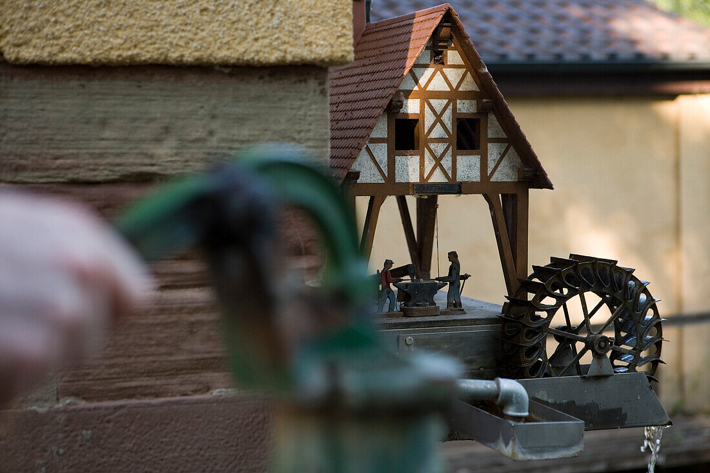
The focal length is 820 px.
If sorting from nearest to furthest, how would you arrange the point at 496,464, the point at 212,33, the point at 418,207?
the point at 212,33
the point at 418,207
the point at 496,464

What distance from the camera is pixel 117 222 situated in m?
0.39

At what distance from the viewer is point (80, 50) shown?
6.13 ft

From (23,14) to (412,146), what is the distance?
298cm

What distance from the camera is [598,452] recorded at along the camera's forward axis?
823 centimetres

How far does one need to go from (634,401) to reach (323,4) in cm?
266

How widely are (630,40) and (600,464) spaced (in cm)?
431

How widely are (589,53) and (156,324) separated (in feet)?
22.4

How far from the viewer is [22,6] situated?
1.83 meters

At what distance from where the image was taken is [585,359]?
271 inches

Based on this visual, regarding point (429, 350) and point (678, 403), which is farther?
point (678, 403)

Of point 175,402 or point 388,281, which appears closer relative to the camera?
point 175,402

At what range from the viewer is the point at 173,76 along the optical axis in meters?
1.96

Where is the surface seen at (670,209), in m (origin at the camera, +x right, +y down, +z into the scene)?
(3.39, -0.29, 8.80)

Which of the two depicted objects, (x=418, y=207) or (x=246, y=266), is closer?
(x=246, y=266)

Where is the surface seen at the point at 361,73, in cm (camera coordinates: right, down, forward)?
(3, -84, 423)

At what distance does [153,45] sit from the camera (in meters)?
1.90

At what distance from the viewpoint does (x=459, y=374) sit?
3578 millimetres

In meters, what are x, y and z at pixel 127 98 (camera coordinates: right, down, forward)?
(-0.54, -0.33, 1.95)

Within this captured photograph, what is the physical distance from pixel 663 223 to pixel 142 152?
784 centimetres

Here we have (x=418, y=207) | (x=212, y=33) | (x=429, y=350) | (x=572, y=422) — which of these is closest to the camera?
(x=212, y=33)

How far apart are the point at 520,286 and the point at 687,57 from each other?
17.0 ft

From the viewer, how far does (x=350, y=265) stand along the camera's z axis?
48cm
